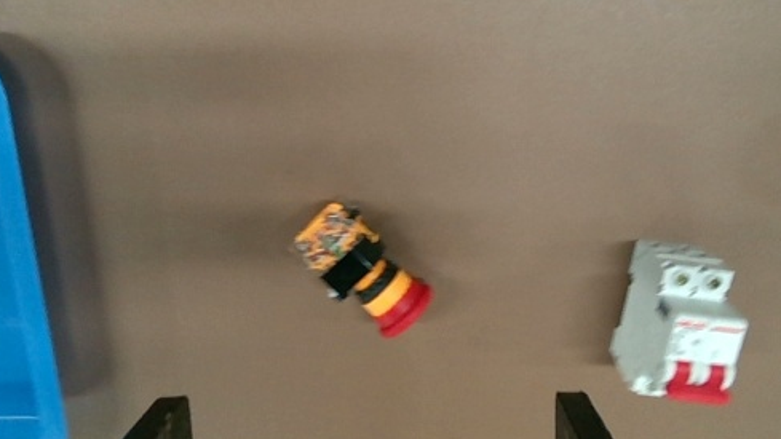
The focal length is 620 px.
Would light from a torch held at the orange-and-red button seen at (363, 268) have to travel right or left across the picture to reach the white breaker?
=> Right.
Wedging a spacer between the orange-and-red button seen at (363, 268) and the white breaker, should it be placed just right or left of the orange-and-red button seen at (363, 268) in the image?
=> Right.
